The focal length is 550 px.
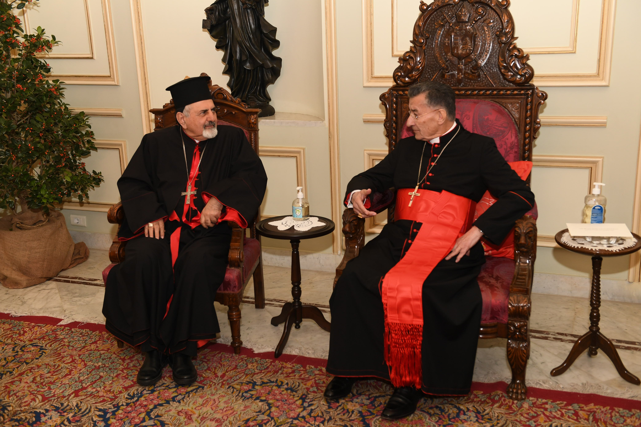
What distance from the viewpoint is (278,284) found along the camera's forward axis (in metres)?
4.27

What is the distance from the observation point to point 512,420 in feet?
8.29

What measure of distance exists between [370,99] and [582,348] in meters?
2.12

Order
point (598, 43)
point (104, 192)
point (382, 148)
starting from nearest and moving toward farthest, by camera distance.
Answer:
point (598, 43), point (382, 148), point (104, 192)

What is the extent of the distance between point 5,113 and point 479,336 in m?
3.63

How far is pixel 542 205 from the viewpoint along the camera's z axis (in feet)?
12.2

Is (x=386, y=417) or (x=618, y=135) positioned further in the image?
(x=618, y=135)

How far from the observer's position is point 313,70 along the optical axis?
4387 millimetres

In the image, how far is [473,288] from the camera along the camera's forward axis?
2611 mm

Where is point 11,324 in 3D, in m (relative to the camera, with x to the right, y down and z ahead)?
(-2.05, 0.74, 3.66)

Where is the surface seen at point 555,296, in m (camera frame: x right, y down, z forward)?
(1.64, 0.58, 3.86)

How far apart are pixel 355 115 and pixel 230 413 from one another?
228 centimetres

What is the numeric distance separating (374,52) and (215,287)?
1.99 m

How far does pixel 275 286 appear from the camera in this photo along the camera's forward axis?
424 centimetres

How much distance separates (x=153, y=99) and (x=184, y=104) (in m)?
1.56

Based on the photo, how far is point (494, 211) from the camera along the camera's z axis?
271cm

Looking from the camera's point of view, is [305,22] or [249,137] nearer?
[249,137]

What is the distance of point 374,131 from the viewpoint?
4.02m

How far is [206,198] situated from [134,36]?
2.00 metres

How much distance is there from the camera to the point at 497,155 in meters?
2.92

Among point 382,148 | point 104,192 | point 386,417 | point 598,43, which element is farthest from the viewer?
point 104,192

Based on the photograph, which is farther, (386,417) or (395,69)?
(395,69)

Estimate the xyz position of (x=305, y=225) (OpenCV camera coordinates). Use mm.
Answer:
(-88, 70, 3225)
